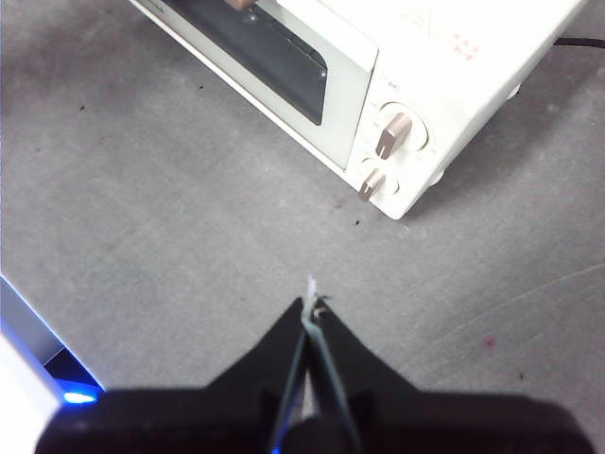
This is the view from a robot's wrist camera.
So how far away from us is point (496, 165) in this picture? Around 17.3 inches.
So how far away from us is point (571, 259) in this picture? Around 16.2 inches.
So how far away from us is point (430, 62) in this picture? Around 8.9 inches.
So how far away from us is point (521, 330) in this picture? Around 15.2 inches.
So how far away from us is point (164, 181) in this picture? Around 16.1 inches.
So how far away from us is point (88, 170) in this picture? Around 16.1 inches.
